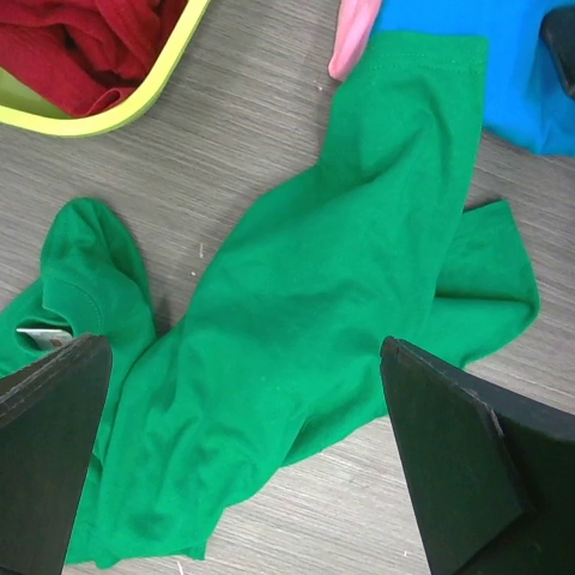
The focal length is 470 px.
> which direction does the blue t-shirt at column 530, row 110 need to be dragged to reach the cloth at column 362, row 252, right or left?
Left
> Which direction on screen, down or up, brings the cloth at column 362, row 252 to the blue t-shirt at column 530, row 110?
Up
> Would the gripper's fingertips pass the blue t-shirt at column 530, row 110 on a forward move of 50 cm?
Yes
